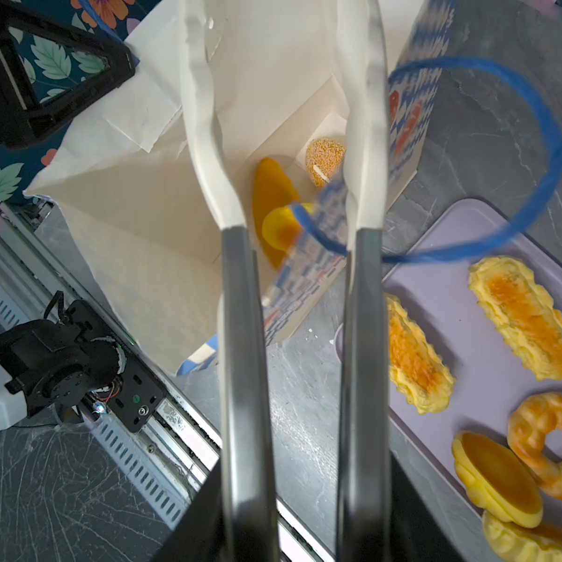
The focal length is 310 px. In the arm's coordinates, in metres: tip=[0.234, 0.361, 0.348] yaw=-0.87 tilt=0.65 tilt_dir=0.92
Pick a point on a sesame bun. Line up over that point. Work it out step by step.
Sesame bun: at (325, 156)
Going straight down, the gripper lands at: (301, 451)
Offset right in the image ≈ -0.012 m (measured in the arm's xy plane; from this camera angle, the point appears right of the landing spot)
Offset up in the image ≈ 0.225 m
Image right, in the arm's axes = (cos(yaw), sin(yaw)) = (cos(-0.87), sin(-0.87)) = (0.645, -0.764)
Image up, in the arm's axes = (-sin(yaw), cos(yaw)) = (0.764, 0.645)
Move = offset right * image right + offset up * image up = -0.012 * (0.645, -0.764) + 0.225 * (0.764, 0.645) = (0.164, 0.154) m
New position = tip + move = (0.234, 0.361) + (0.164, 0.154) = (0.398, 0.515) m
Distance to move = sqrt(0.164^2 + 0.154^2) = 0.225 m
Lined up already (within 0.02 m)? 0.225 >= 0.02, so no
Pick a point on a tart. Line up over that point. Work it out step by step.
Tart: at (498, 479)
Going straight down, the gripper lands at: (301, 451)
Offset right in the image ≈ 0.160 m
Offset up in the image ≈ -0.111 m
Image right, in the arm's axes = (cos(yaw), sin(yaw)) = (cos(-0.87), sin(-0.87)) = (0.645, -0.764)
Image up, in the arm's axes = (-sin(yaw), cos(yaw)) = (0.764, 0.645)
Move = offset right * image right + offset up * image up = 0.160 * (0.645, -0.764) + (-0.111) * (0.764, 0.645) = (0.018, -0.194) m
New position = tip + move = (0.234, 0.361) + (0.018, -0.194) = (0.252, 0.167) m
Distance to move = sqrt(0.018^2 + (-0.194)^2) = 0.195 m
Lined up already (within 0.02 m)? 0.195 >= 0.02, so no
